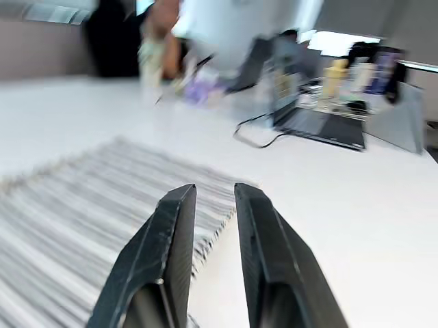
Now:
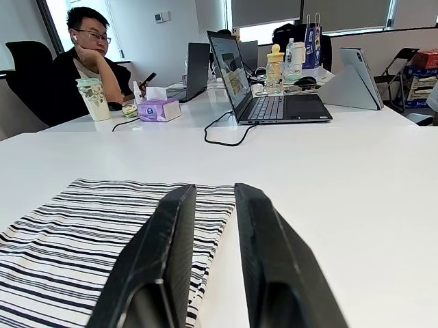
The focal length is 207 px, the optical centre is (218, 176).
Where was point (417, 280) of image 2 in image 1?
[375, 316]
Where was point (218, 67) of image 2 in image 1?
[272, 68]
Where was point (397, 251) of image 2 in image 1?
[368, 286]
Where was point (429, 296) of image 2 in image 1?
out of view
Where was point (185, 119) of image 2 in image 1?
[224, 109]
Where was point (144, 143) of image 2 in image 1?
[181, 121]
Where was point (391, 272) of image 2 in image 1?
[354, 301]
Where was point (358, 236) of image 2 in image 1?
[339, 261]
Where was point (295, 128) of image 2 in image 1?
[326, 148]
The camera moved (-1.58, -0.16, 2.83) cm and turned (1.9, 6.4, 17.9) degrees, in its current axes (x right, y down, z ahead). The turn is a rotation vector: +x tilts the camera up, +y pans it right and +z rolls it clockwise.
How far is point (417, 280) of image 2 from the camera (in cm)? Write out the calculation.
Match in image 1: (375, 316)
Lens distortion: small
Without the rotation = (375, 316) rotated by (-1.9, -6.4, -17.9) degrees = (377, 265)
Disparity in x = 377 − 417 = -40 px
Pixels from centre = 377 − 218 = 159 px
Depth = (focal length × move right − pixels from centre × move ahead) ÷ disparity = (207 × (-1.58) − 159 × 2.83) ÷ (-40) = (-327.06 − 449.97) ÷ (-40) = -777.03 ÷ (-40) = 19.4 cm
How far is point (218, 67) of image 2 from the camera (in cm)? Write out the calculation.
Match in image 1: (272, 68)
Lens distortion: small
Without the rotation = (272, 68) rotated by (-1.9, -6.4, -17.9) degrees = (214, 70)
Disparity in x = 214 − 218 = -4 px, too small to triangulate
Estimated depth ≈ 53.7 cm
